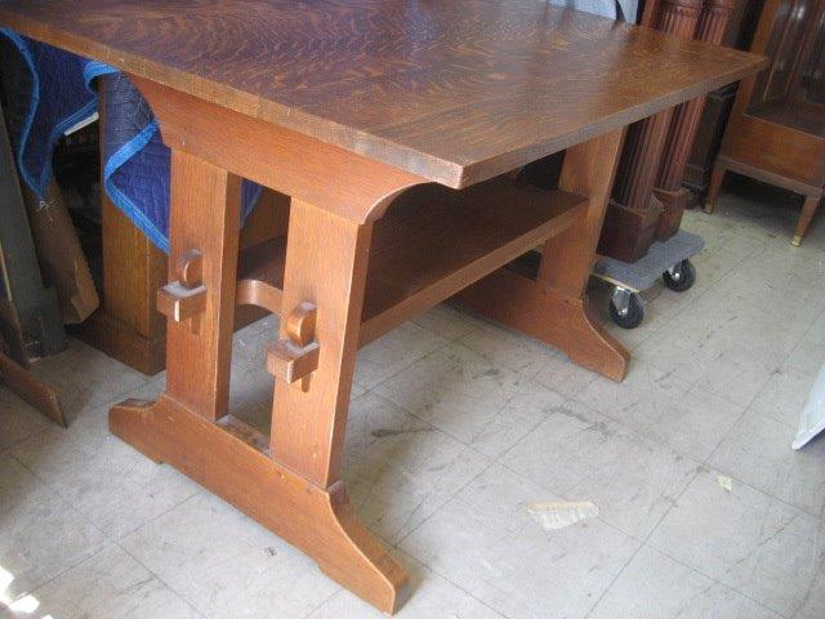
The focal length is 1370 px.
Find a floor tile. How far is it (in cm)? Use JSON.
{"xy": [602, 467], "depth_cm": 269.6}
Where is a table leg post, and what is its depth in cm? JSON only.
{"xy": [329, 397], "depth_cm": 220.0}
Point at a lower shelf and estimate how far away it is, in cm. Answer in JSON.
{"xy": [429, 246], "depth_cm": 251.3}
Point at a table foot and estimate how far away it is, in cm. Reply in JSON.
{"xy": [267, 493], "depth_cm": 234.5}
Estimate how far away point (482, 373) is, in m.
2.960
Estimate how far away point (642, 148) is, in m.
3.190
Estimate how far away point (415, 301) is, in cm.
235.5
